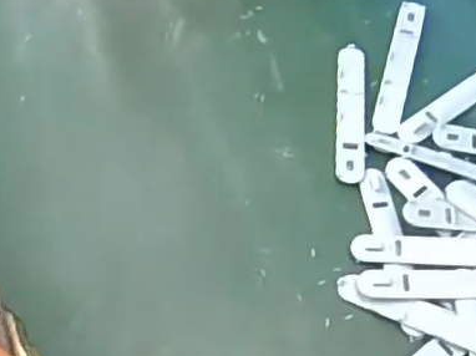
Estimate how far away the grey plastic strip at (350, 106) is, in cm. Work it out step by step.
Opposite edges: (350, 44), (350, 185)
Real size ≈ 7.8 cm
Size in the image = 185 - 44 = 141 px
Focal length ≈ 750 px
Depth = focal length * real size / size in the image = 750 * 7.8 / 141 = 41.5 cm
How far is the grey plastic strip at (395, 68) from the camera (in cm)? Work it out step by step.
Opposite edges: (414, 2), (383, 133)
Real size ≈ 7.7 cm
Size in the image = sqrt((414 - 383)^2 + (133 - 2)^2) = 135 px
Depth = focal length * real size / size in the image = 750 * 7.7 / 135 = 42.8 cm
